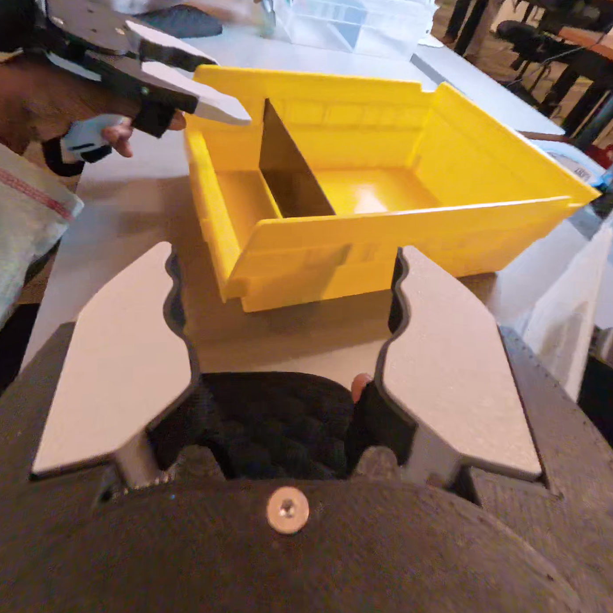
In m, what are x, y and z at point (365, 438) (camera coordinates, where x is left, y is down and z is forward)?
(-0.033, 0.073, 0.216)

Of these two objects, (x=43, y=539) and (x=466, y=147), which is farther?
(x=466, y=147)

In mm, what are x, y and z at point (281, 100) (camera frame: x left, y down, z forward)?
(25, -205, 325)

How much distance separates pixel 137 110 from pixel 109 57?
0.122 feet

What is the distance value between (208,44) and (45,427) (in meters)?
0.684

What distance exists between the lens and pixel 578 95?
2.800 metres

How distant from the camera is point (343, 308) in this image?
0.292m

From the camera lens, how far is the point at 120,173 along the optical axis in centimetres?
32.5

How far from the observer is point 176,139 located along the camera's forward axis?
0.380m

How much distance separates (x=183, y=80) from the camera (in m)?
0.235

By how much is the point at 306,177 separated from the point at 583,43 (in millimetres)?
2052

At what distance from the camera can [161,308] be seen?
9.1cm

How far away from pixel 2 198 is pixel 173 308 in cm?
20.8

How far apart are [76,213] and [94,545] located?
27.9cm

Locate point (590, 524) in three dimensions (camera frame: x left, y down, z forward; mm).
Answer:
(-41, 31, 59)

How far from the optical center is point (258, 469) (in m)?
0.193

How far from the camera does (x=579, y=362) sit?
0.175m

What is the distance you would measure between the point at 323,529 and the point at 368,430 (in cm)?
17.5

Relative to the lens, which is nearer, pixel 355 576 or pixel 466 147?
pixel 355 576

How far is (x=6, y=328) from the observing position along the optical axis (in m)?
0.257

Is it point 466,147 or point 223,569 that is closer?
point 223,569
